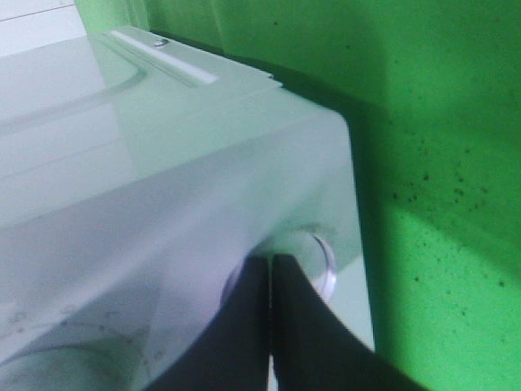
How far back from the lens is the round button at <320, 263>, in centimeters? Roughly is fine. approx. 13 centimeters
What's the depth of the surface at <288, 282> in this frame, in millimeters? approx. 102 millimeters
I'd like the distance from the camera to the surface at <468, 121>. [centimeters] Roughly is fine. approx. 10 centimeters
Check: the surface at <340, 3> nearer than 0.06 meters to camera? no
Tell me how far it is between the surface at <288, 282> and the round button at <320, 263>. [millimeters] approx. 26 millimeters
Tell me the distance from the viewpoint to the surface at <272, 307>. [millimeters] approx. 97 millimeters
